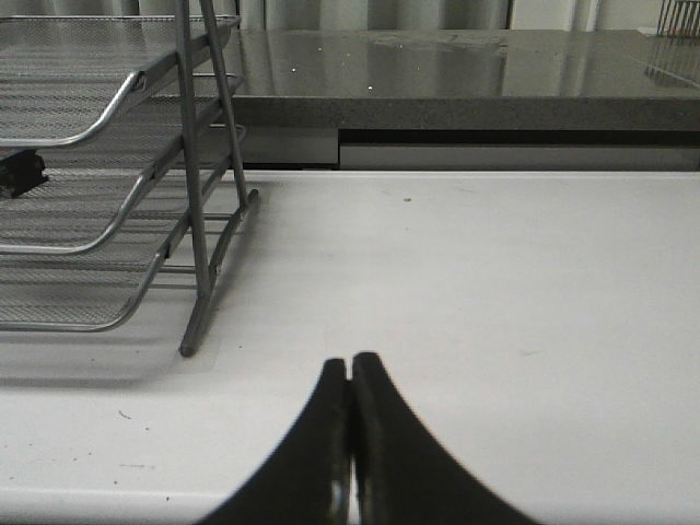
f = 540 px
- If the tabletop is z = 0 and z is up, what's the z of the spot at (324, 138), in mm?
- 43 mm
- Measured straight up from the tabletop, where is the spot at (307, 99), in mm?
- 90 mm
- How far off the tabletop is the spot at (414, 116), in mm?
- 72 mm
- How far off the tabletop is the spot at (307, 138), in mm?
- 43 mm
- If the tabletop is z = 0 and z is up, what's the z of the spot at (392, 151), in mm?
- 25 mm
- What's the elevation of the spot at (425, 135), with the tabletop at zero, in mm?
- 43 mm
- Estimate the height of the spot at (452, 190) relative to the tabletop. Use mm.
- 0 mm
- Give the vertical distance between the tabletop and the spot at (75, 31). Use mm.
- 170 mm
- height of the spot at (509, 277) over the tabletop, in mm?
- 0 mm
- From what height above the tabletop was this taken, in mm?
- 259 mm
